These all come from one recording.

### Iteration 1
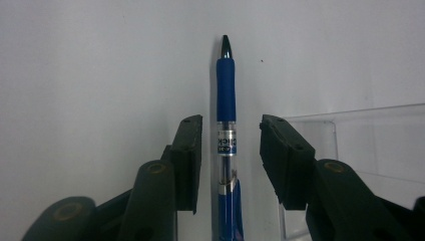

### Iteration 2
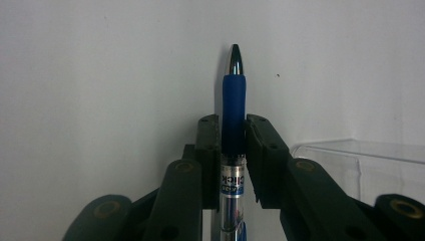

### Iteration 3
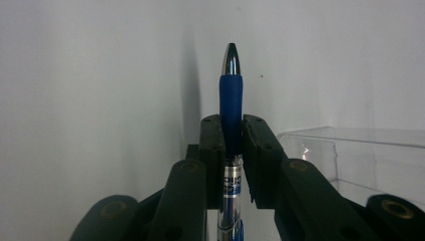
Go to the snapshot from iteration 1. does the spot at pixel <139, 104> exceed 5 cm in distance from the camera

yes

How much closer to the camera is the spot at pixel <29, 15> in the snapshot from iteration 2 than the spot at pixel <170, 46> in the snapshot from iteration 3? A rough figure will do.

4 cm

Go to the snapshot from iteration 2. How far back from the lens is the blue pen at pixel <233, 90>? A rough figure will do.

9 cm

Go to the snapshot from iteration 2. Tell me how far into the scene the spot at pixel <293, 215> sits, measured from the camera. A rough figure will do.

6 cm

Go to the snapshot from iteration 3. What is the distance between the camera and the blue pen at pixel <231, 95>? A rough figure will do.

9 cm

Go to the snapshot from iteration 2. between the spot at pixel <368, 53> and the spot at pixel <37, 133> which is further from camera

the spot at pixel <368, 53>

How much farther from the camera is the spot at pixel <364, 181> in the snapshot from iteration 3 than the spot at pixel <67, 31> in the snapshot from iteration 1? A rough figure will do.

7 cm

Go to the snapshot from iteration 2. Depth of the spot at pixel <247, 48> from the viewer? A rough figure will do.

12 cm

